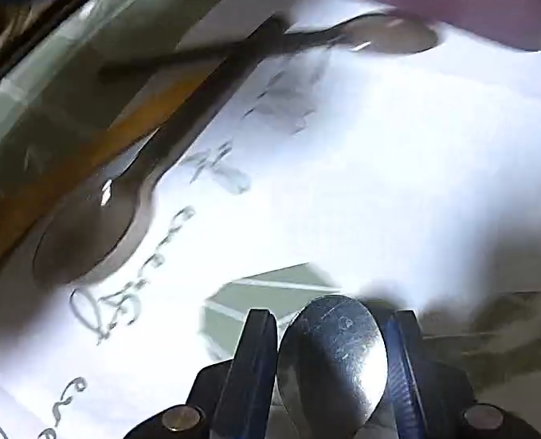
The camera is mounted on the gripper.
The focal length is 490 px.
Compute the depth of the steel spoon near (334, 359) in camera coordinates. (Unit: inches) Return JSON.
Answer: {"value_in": 4.5}
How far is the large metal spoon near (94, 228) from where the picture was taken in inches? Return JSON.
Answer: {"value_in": 7.2}
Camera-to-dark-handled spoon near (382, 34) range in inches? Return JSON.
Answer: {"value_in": 8.5}
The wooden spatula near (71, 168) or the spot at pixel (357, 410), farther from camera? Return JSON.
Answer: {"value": "wooden spatula near (71, 168)"}
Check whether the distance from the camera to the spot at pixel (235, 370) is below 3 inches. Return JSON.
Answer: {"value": false}
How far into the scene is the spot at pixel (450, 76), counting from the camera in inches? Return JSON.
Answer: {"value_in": 7.7}
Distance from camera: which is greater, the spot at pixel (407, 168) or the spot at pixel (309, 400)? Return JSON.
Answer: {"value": "spot at pixel (407, 168)"}
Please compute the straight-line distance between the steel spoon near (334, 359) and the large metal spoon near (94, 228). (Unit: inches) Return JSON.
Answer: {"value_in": 4.4}
